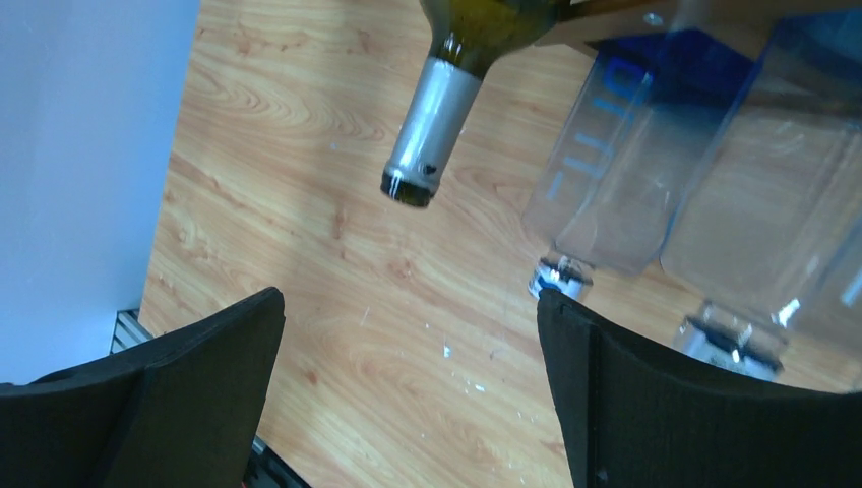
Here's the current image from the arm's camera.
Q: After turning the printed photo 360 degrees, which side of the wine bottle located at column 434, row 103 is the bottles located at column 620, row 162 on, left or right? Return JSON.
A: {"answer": "right"}
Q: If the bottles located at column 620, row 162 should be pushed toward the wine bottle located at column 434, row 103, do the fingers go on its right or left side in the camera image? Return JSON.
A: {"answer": "right"}
